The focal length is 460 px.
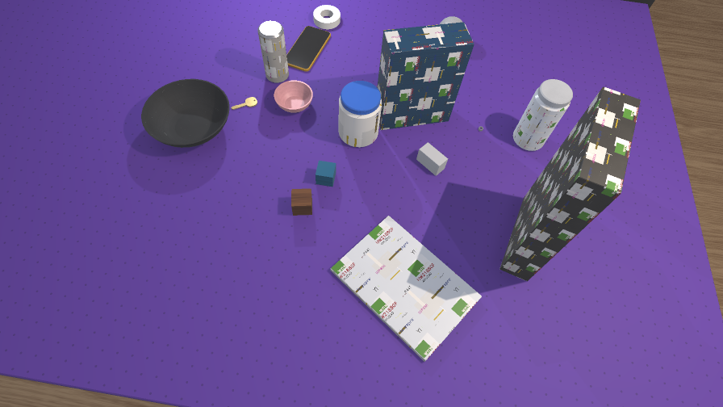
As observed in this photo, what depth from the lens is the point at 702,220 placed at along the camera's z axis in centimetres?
180.1

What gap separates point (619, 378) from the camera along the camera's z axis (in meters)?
0.767

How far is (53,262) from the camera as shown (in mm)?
817

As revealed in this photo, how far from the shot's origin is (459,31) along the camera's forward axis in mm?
846

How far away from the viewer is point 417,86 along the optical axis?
90.1 cm

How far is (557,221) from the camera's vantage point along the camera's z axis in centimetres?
66.5

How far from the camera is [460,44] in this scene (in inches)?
32.61

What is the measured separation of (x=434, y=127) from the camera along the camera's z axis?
1010 millimetres

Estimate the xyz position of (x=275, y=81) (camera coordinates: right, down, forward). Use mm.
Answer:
(-196, -279, 1043)

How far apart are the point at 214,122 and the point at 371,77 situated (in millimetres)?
373

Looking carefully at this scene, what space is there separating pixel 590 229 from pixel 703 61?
1968mm

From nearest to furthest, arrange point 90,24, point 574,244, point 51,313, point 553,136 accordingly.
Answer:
point 51,313
point 574,244
point 553,136
point 90,24

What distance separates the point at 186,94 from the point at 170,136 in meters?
0.102

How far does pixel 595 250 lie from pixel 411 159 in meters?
0.399

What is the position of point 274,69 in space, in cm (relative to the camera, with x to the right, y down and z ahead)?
(-19.2, -29.7, 101.1)

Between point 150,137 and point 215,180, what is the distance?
0.181m

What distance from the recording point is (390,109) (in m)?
0.944

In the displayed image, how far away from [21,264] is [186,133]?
38.0 cm

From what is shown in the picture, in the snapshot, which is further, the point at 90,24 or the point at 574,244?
the point at 90,24

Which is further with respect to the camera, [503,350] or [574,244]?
[574,244]

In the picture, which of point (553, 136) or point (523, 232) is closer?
point (523, 232)

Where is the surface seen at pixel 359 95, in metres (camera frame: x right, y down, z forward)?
(-0.004, -0.210, 0.889)

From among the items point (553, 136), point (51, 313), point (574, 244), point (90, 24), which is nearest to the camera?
point (51, 313)
